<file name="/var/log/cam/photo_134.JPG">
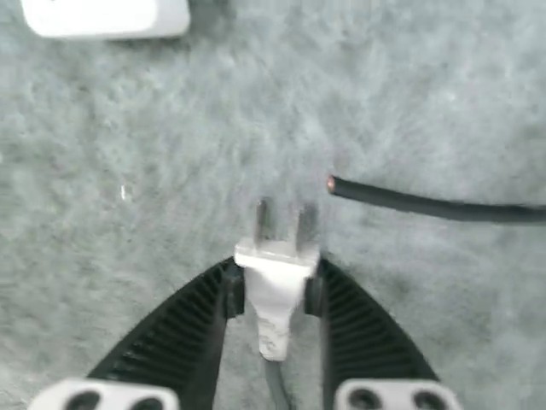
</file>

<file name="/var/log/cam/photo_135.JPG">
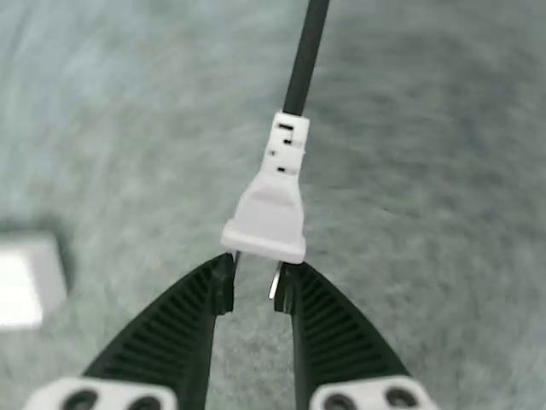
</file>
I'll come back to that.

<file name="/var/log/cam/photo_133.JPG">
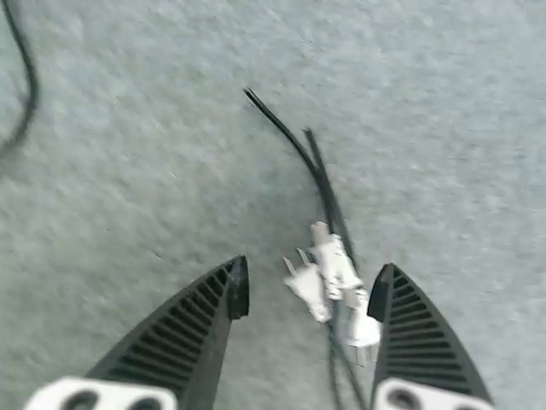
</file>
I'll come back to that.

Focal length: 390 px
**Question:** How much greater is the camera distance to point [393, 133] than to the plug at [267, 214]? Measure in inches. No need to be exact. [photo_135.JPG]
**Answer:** 1

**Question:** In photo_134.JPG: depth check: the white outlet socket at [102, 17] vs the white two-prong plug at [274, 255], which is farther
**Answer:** white two-prong plug

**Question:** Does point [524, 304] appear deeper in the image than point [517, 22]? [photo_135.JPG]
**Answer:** Yes

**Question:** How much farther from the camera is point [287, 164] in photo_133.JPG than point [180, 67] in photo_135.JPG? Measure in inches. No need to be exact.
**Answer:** 5

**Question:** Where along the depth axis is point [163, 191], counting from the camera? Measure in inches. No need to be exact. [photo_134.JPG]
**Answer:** 5

